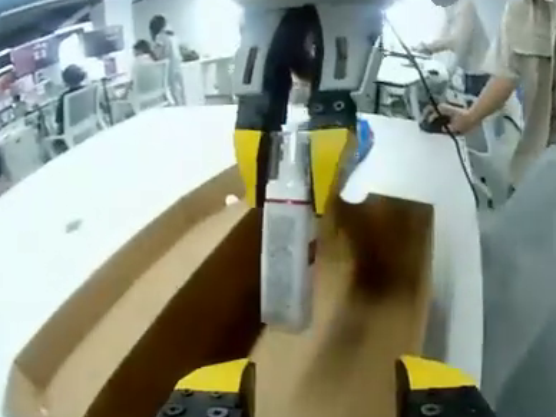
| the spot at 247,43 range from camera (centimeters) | 17.4 |
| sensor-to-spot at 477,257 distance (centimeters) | 30.0 |
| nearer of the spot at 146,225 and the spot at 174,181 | spot at 146,225 |
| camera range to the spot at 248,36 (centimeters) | 17.3 |
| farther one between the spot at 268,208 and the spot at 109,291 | spot at 109,291 |
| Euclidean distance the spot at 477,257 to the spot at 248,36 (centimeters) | 33.4 |
